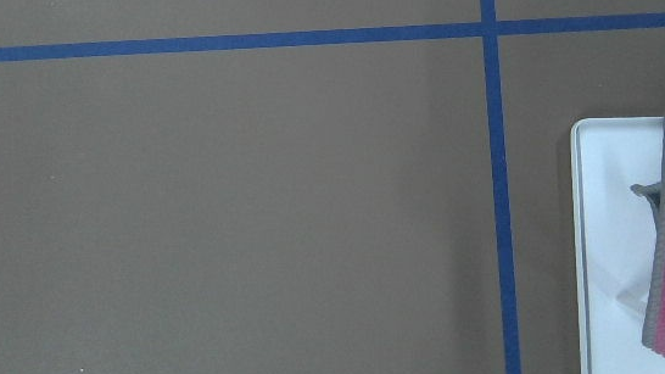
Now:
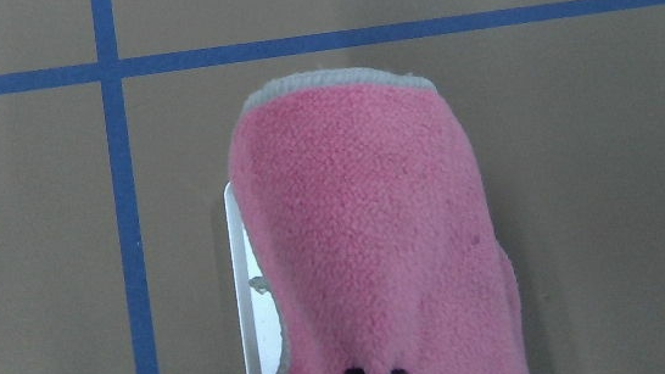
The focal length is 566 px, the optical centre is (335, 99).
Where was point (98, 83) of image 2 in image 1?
[480, 38]
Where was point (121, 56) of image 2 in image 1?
[498, 19]
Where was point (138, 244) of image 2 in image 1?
[503, 158]
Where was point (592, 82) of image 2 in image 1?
out of view
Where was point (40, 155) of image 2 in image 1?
[439, 86]
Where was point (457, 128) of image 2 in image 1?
out of view
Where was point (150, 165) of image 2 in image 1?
[515, 102]
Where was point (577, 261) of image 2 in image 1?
out of view
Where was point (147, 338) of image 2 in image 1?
[506, 224]
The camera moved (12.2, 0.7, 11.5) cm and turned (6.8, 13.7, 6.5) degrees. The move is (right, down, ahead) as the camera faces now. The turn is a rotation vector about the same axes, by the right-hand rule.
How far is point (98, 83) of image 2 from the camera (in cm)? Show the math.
In image 1: (480, 38)
Lens distortion: small
Corrected for the turn = (480, 38) rotated by (-6.8, -13.7, -6.5) degrees = (338, 99)
Disparity in x = 338 - 98 = 240 px
Pixels from centre = 338 - 335 = 3 px
Depth = (focal length * move right - pixels from centre * move ahead) / disparity = (566 * 12.2 - 3 * 11.5) / 240 = (6905.2 - 34.5) / 240 = 6870.7 / 240 = 28.6 cm
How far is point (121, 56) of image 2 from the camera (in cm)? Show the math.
In image 1: (498, 19)
Lens distortion: small
Corrected for the turn = (498, 19) rotated by (-6.8, -13.7, -6.5) degrees = (352, 79)
Disparity in x = 352 - 121 = 231 px
Pixels from centre = 352 - 335 = 17 px
Depth = (focal length * move right - pixels from centre * move ahead) / disparity = (566 * 12.2 - 17 * 11.5) / 231 = (6905.2 - 195.5) / 231 = 6709.7 / 231 = 29.0 cm
